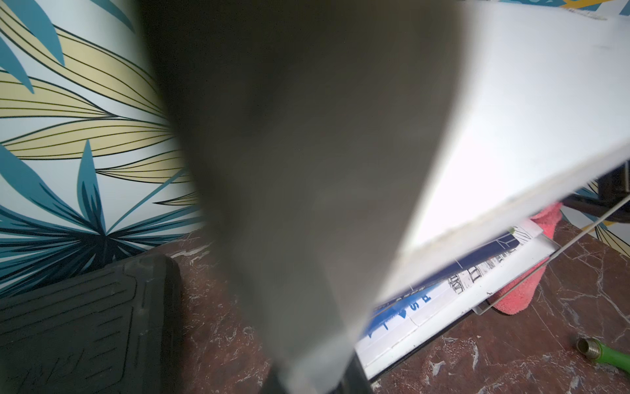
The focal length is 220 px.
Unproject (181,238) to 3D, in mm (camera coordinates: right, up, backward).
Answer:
(-269, -80, -445)

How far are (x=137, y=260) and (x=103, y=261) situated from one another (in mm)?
163

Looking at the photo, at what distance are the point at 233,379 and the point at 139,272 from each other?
191 mm

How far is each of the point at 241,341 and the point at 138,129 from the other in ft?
1.099

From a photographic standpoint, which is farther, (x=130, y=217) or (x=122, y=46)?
(x=130, y=217)

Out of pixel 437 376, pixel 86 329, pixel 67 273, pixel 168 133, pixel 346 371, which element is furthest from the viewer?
pixel 67 273

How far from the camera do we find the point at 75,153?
30.9 centimetres

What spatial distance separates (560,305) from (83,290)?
72.6 cm

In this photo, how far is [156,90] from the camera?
0.318 metres

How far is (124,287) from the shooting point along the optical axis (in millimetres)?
299

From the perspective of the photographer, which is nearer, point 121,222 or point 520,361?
point 520,361

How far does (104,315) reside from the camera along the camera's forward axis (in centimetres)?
27.6

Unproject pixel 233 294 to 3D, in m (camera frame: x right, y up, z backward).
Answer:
(-0.138, -0.155, -0.372)

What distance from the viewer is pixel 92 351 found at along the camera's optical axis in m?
0.250

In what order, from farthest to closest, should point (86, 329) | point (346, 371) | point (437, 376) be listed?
point (437, 376)
point (86, 329)
point (346, 371)

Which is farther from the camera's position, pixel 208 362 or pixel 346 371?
pixel 208 362

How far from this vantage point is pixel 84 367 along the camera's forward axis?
0.240 m

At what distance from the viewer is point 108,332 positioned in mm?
264

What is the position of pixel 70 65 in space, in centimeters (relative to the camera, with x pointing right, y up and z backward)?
(-29.2, 14.6, -26.3)

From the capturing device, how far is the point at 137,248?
434 millimetres

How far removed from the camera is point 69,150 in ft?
0.996

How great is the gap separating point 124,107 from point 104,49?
2.57 inches

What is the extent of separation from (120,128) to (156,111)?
53mm
